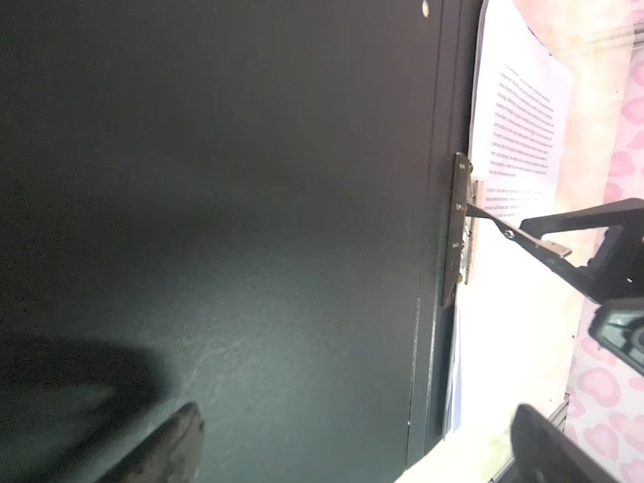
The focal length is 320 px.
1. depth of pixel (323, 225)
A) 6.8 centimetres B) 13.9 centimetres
B) 13.9 centimetres
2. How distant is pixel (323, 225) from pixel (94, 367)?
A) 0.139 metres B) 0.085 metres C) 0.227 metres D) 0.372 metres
B) 0.085 metres
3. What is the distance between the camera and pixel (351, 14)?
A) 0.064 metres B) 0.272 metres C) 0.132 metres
C) 0.132 metres
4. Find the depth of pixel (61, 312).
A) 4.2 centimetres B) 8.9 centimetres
B) 8.9 centimetres
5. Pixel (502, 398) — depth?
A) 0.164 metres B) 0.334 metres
B) 0.334 metres
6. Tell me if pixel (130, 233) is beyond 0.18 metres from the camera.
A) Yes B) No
B) No
